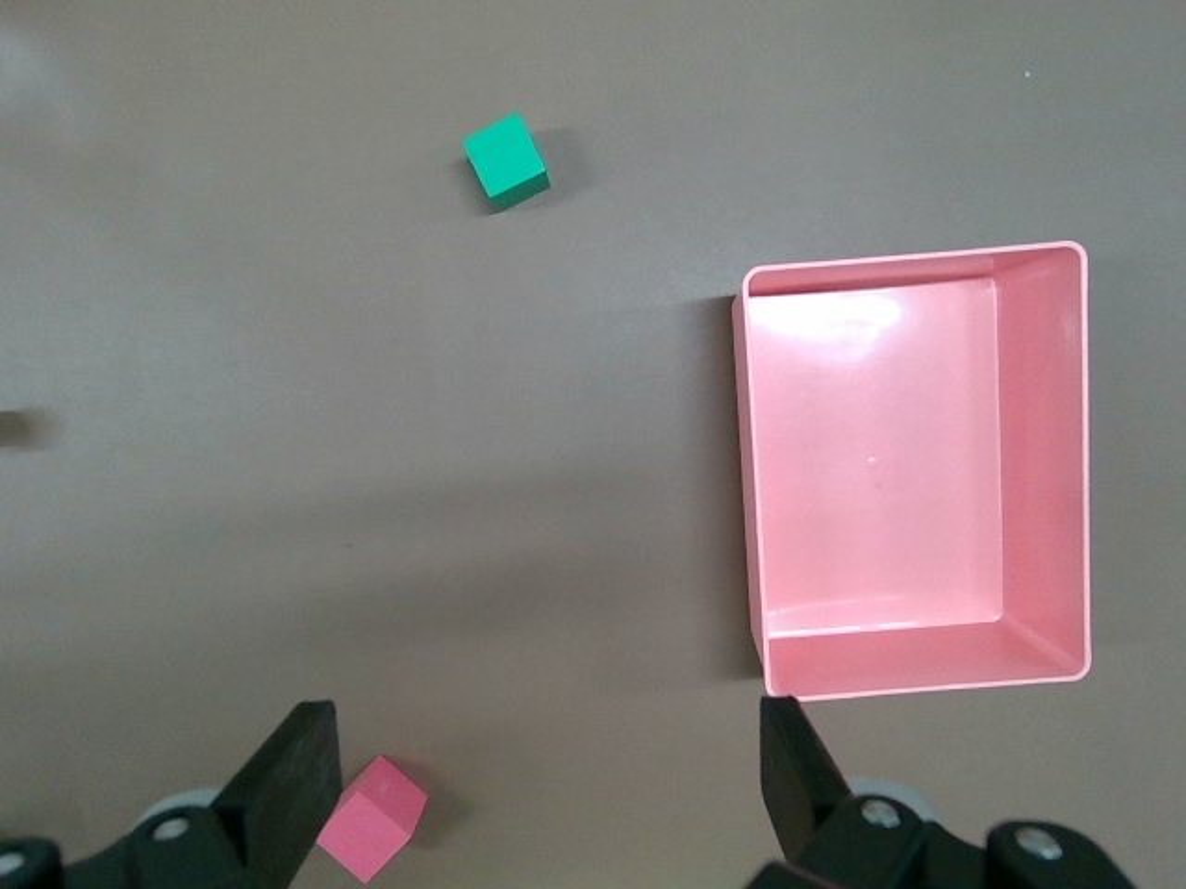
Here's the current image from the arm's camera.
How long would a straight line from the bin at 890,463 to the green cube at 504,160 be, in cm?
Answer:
about 40.4 centimetres
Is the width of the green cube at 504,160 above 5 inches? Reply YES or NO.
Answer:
NO
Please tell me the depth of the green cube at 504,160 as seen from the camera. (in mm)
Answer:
about 548 millimetres
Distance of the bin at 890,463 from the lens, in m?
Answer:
about 0.614 metres
